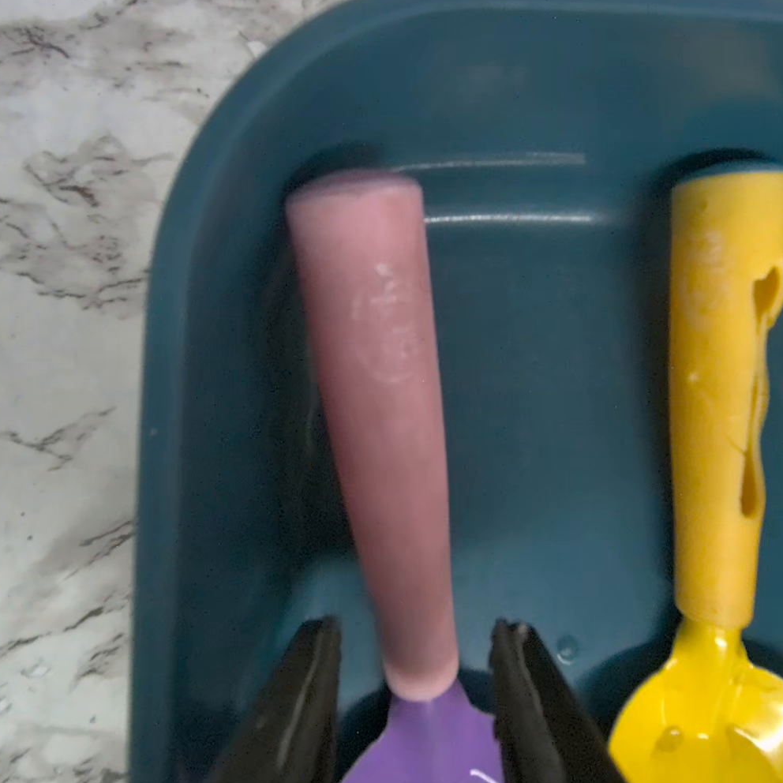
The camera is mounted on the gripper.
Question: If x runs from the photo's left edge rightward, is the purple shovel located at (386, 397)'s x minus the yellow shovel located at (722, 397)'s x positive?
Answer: No

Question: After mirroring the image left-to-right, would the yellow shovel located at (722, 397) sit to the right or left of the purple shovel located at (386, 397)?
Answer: Left

